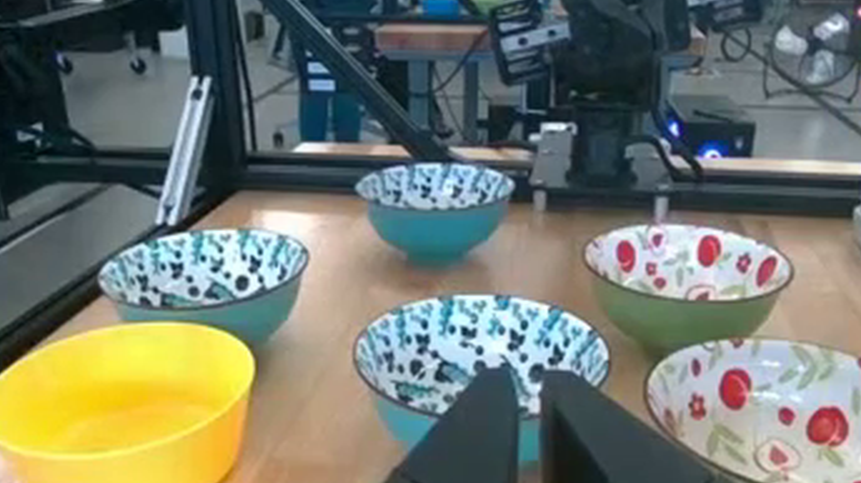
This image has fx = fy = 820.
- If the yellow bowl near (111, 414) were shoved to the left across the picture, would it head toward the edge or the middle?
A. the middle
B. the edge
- B. the edge
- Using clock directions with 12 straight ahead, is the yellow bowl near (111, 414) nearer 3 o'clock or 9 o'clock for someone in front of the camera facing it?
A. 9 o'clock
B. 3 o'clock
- B. 3 o'clock
